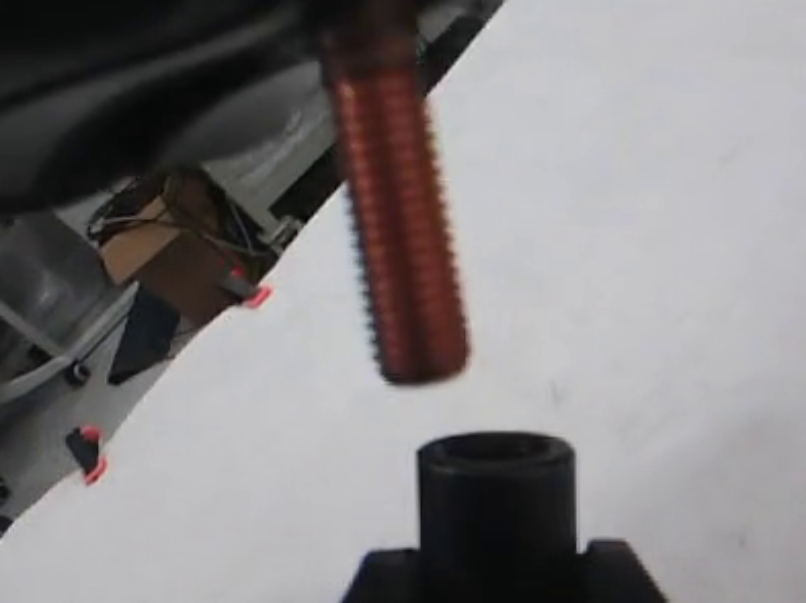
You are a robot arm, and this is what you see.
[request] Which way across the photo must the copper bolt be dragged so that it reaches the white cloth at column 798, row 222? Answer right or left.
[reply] right
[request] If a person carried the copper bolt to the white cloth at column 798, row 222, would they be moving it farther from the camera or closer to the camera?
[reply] farther
